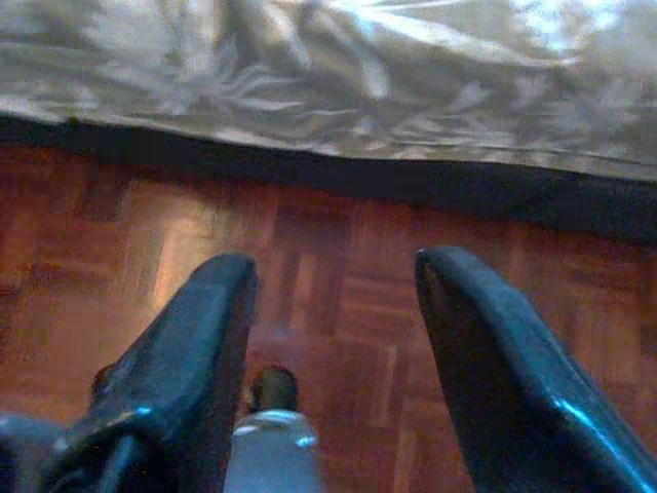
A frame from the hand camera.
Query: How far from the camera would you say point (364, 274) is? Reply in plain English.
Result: The camera's distance to point (364, 274) comes out to 705 mm.
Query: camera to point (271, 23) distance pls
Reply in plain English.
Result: In this image, the depth of point (271, 23) is roughly 327 mm.
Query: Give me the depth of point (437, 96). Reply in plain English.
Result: Point (437, 96) has a depth from the camera of 378 mm.
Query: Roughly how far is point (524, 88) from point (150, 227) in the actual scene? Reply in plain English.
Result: The Euclidean distance from point (524, 88) to point (150, 227) measures 588 mm.
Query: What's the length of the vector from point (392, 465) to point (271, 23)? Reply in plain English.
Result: Taking depth into account, point (392, 465) and point (271, 23) are 660 mm apart.
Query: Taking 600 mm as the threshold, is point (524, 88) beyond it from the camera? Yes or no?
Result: no
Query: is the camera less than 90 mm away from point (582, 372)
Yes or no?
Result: yes
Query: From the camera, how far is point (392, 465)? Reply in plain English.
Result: Seen from the camera, point (392, 465) lies at a depth of 675 mm.
